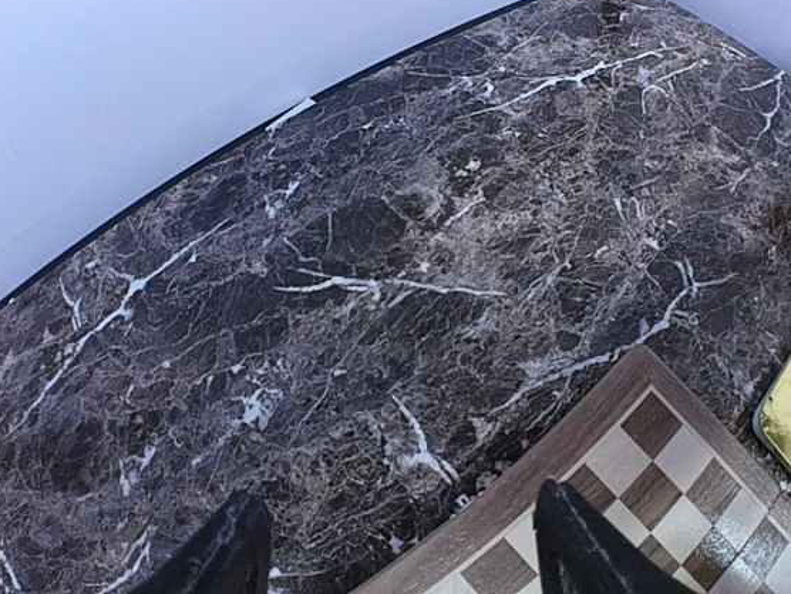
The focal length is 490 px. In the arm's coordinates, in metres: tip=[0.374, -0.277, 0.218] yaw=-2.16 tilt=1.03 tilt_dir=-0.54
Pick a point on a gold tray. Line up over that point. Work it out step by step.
Gold tray: at (788, 415)
Where the gripper would land: (427, 535)
Error right in the picture ≈ 0.266 m
Error up in the picture ≈ 0.042 m
Picture right, in the arm's axes = (cos(yaw), sin(yaw)) = (cos(-2.16), sin(-2.16)) = (-0.556, -0.831)
Picture up, in the arm's axes = (-sin(yaw), cos(yaw)) = (0.831, -0.556)
Move = error right × picture right + error up × picture up = 0.266 × (-0.556, -0.831) + 0.042 × (0.831, -0.556) = (-0.113, -0.244) m
Goal = tip + move = (0.374, -0.277) + (-0.113, -0.244) = (0.261, -0.521) m
Distance to move = √((-0.113)² + (-0.244)²) = 0.269 m
Lined up to begin with (within 0.02 m)? 0.269 ≥ 0.02, so no
